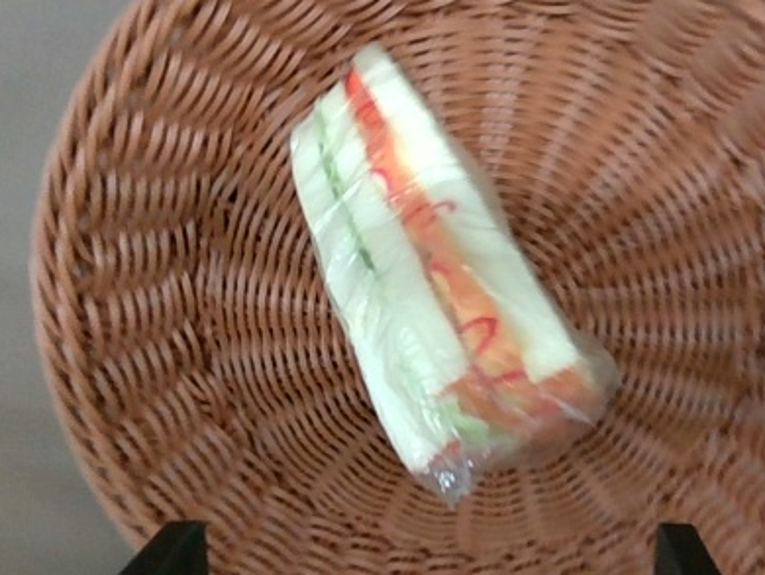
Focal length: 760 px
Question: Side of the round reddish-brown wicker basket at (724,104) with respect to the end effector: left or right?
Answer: Right.

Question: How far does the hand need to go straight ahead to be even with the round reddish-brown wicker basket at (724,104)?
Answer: ~114 mm.

